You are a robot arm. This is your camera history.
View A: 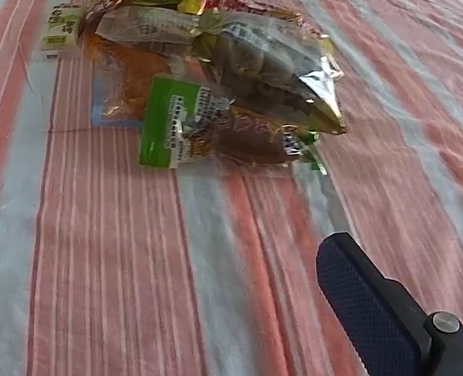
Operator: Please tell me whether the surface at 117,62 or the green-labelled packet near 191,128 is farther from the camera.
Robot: The surface at 117,62.
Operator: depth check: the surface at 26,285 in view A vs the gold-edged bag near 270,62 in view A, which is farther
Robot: The gold-edged bag near 270,62 in view A.
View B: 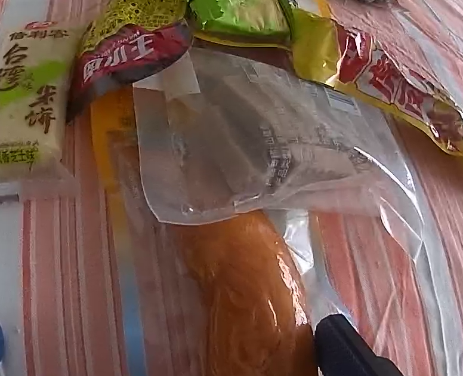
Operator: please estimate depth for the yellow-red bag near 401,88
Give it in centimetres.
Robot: 18.3 centimetres.
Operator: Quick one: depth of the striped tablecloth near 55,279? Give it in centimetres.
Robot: 11.1 centimetres.
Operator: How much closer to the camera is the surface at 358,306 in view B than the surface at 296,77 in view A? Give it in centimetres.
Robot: 13.9 centimetres.
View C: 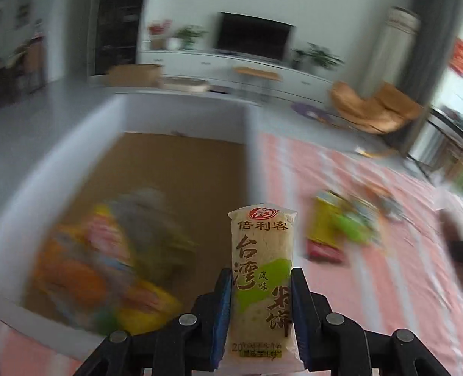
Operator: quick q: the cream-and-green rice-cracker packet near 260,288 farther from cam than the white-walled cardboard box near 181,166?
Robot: Nope.
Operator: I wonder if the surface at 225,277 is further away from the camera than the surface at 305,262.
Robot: Nope.
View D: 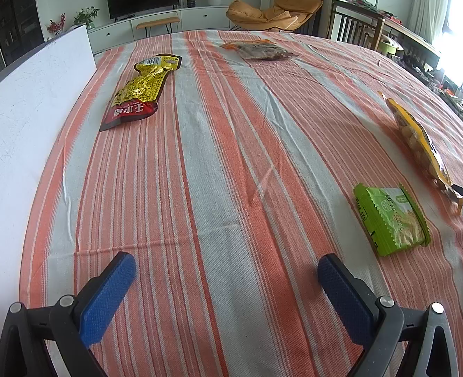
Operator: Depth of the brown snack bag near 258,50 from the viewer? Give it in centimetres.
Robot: 27.8 centimetres.
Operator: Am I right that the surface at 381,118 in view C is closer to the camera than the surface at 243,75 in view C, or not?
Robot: Yep.
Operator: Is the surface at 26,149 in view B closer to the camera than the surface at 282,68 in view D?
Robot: Yep.
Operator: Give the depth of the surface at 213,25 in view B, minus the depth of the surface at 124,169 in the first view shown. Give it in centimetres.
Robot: -10.7 centimetres.
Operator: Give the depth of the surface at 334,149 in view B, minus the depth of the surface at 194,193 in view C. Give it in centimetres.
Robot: -22.0 centimetres.
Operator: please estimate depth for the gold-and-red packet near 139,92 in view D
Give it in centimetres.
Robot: 19.9 centimetres.
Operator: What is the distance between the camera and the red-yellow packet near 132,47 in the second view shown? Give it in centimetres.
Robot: 13.2 centimetres.
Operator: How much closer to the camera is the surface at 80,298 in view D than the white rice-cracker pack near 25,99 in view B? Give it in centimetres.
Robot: 6.3 centimetres.
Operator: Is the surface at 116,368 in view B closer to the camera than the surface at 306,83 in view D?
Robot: Yep.
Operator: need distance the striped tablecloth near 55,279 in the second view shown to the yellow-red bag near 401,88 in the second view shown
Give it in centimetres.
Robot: 19.1 centimetres.
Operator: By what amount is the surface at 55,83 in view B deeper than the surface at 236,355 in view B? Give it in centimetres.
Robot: 3.1 centimetres.
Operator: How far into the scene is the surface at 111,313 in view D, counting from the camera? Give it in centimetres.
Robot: 7.2 centimetres.
